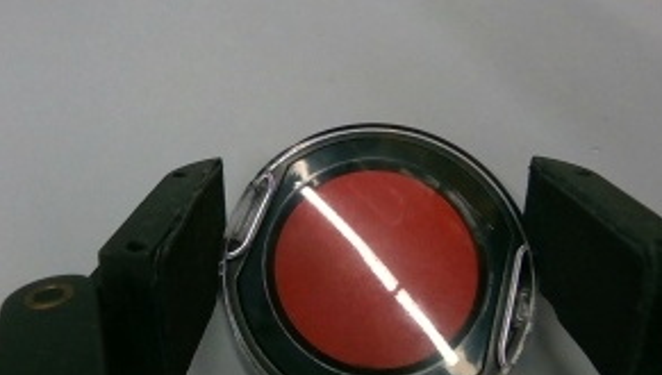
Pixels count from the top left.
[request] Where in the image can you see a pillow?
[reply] Not in frame.
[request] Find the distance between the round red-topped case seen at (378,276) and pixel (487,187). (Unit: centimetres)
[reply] 2.6
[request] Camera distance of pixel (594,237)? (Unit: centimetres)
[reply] 6.9
